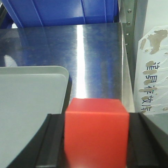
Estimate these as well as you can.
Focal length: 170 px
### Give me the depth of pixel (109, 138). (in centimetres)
Roughly 8.8 centimetres

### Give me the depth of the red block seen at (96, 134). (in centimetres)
Roughly 8.8 centimetres

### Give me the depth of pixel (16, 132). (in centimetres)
Roughly 31.1 centimetres

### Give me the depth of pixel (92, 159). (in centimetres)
Roughly 9.0 centimetres

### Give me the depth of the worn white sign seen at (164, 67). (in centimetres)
Roughly 86.9 centimetres

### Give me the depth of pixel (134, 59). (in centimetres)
Roughly 86.7 centimetres

